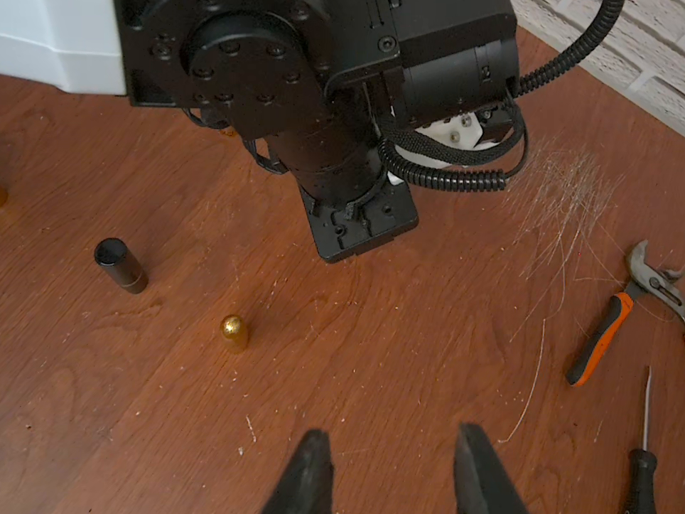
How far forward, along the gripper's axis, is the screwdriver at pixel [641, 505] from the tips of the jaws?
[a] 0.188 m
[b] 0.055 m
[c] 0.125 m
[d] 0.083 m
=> a
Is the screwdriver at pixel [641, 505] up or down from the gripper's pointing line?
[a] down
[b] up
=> a
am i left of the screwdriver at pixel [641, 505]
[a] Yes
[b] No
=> a
